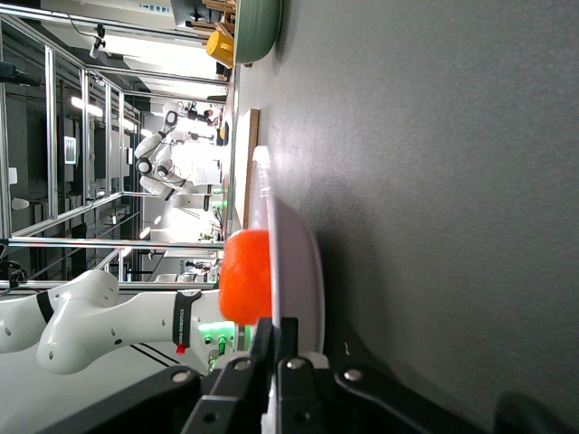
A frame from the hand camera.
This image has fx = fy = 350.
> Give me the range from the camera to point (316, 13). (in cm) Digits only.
28.8
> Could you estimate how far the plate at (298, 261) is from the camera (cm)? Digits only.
17.4
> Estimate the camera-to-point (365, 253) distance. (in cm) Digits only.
17.4
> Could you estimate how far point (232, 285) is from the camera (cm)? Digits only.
20.8
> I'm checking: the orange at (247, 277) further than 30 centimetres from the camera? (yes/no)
no
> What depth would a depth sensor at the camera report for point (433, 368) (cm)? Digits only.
11.7
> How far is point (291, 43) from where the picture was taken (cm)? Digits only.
38.0
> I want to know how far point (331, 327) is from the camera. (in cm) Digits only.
21.5
